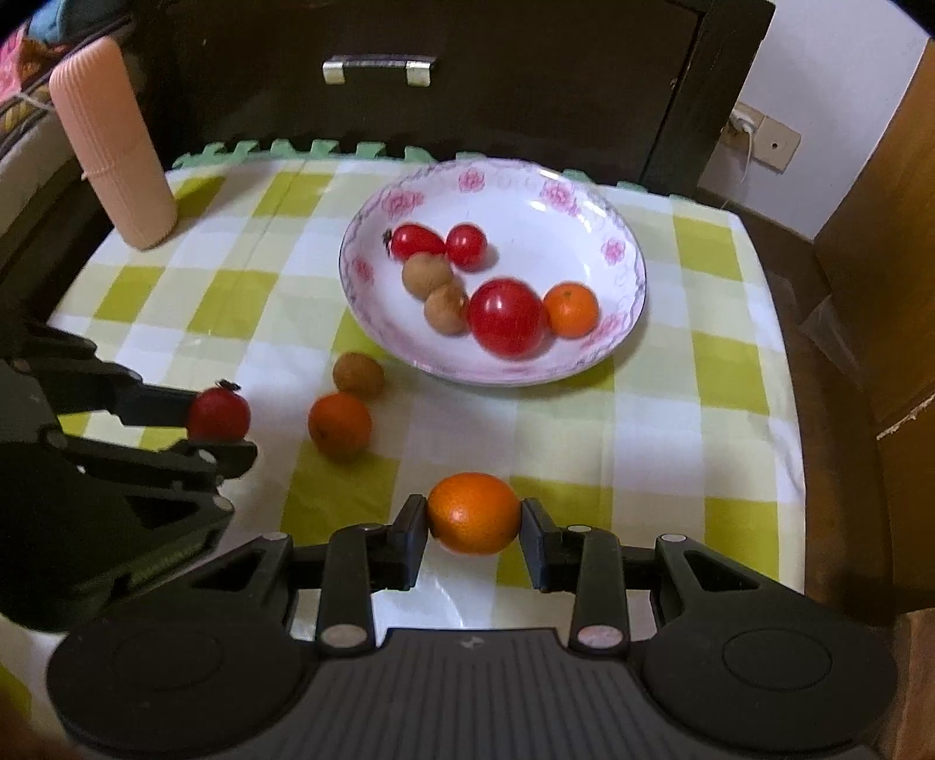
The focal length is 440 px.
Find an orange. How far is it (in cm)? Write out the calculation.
Position in the image: (473, 513)
Edge pixels: (474, 472), (474, 555)
Apparent size = 555 - 472 = 83 px
True size ~ 2.7 cm
Distance from the camera = focal length * true size / apparent size = 440 * 2.7 / 83 = 14.3 cm
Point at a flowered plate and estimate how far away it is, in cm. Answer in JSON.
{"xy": [584, 198], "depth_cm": 27.2}
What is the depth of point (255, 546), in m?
0.083
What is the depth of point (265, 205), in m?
0.304
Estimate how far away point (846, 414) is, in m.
0.530
